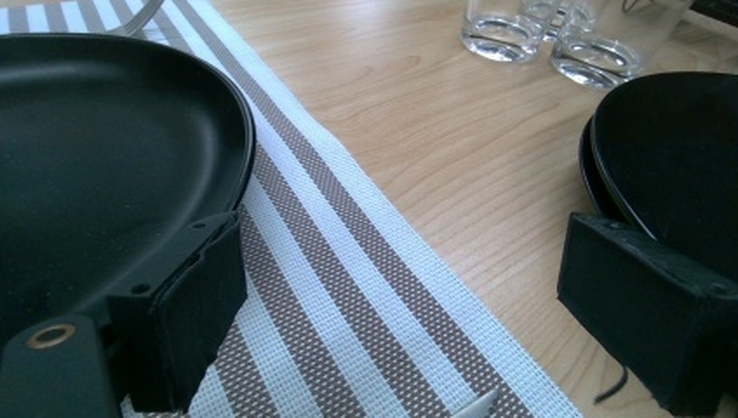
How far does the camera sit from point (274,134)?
Approximately 20.6 cm
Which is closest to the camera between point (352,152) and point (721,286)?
Point (721,286)
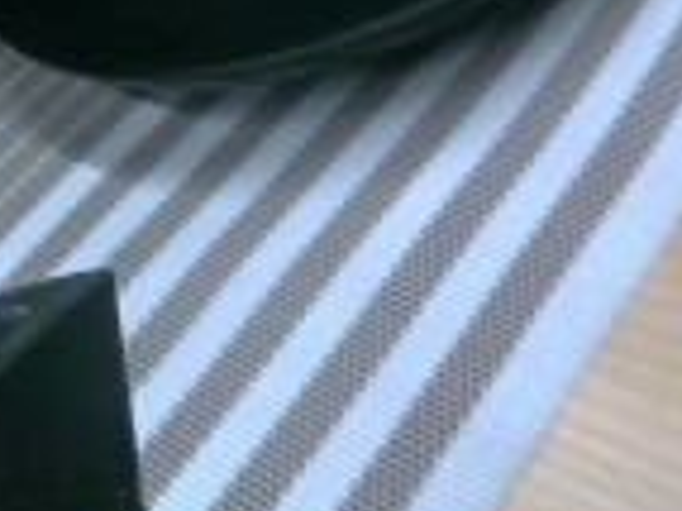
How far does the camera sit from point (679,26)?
Approximately 22.7 cm
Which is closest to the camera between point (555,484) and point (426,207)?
Point (555,484)
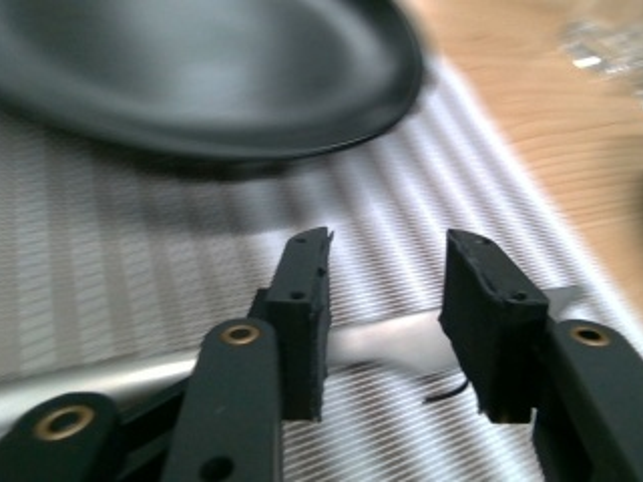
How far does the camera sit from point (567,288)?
Approximately 17.8 cm
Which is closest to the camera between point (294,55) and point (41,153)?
Point (41,153)
